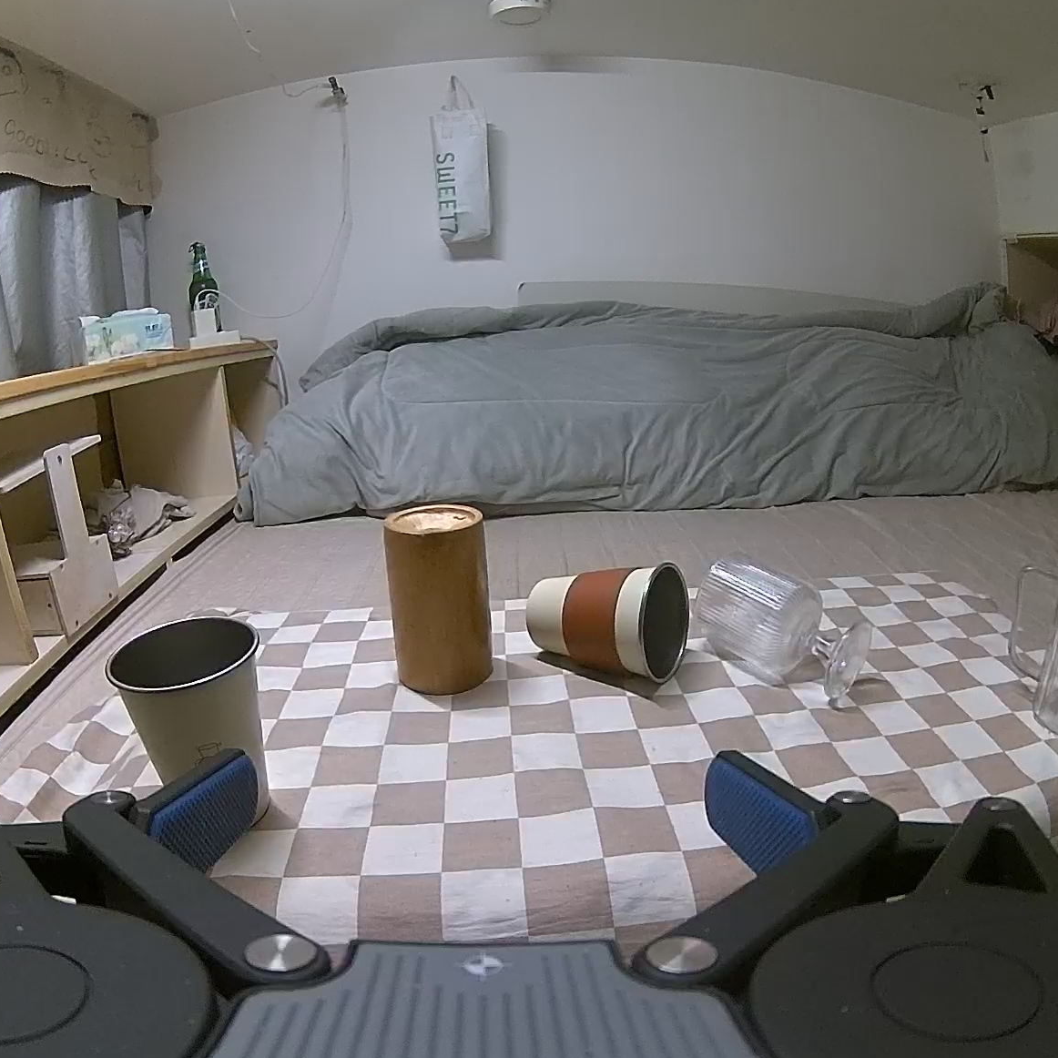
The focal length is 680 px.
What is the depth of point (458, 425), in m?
1.128
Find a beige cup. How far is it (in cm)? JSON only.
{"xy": [616, 621], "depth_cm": 44.8}
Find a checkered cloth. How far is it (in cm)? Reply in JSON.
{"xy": [530, 806], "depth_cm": 35.6}
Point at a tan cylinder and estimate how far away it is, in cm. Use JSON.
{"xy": [434, 543], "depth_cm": 44.0}
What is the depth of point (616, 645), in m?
0.452
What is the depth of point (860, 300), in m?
1.362
